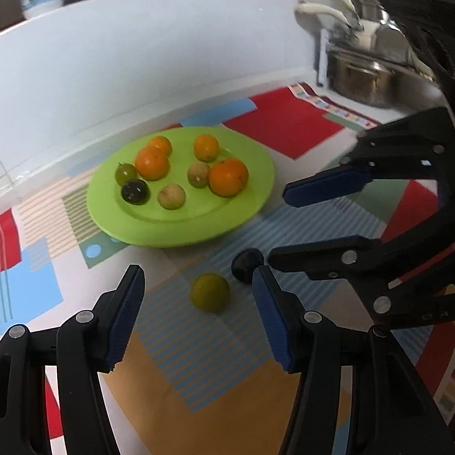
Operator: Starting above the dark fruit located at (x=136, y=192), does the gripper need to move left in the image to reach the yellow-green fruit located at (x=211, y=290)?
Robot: No
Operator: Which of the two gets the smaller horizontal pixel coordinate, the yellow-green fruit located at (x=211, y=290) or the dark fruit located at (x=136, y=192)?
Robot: The dark fruit
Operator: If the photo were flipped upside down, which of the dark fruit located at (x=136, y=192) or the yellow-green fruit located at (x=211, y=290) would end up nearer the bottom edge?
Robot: The dark fruit
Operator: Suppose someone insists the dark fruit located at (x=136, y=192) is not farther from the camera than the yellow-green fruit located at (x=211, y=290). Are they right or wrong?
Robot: Wrong
